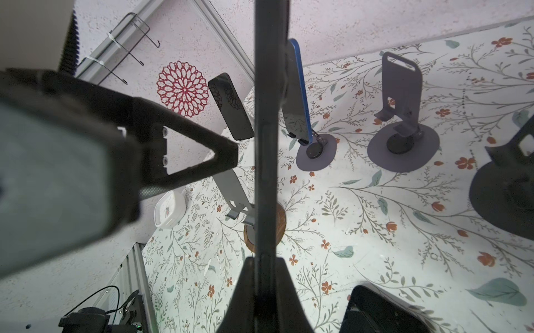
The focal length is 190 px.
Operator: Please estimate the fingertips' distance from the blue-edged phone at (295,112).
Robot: Close to 0.238 meters.
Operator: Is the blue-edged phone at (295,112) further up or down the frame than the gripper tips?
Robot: The blue-edged phone at (295,112) is further up in the frame.
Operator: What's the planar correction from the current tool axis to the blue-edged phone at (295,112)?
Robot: The gripper should go 0.046 meters to the right and 0.023 meters up.
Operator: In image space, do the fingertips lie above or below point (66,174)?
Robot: The fingertips appear below point (66,174) in the picture.
